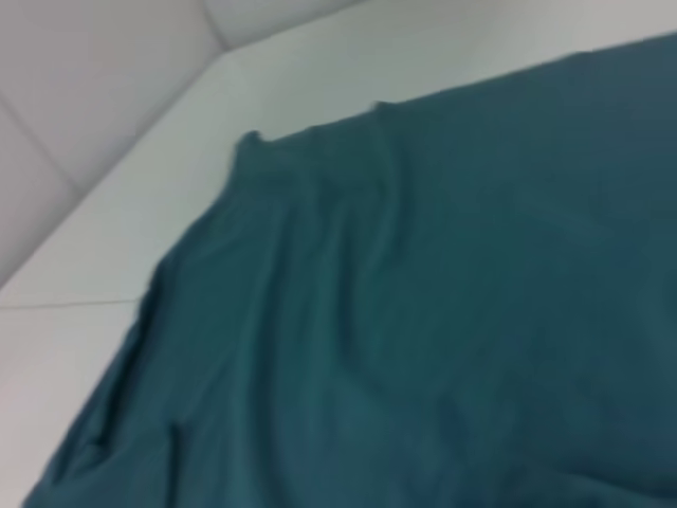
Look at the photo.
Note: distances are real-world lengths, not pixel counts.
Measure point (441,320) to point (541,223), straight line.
around 92 millimeters

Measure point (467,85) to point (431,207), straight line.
around 175 millimeters

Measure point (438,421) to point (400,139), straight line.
around 306 millimeters

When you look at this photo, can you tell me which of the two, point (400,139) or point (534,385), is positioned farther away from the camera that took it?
point (400,139)

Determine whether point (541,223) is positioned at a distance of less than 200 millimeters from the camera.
no

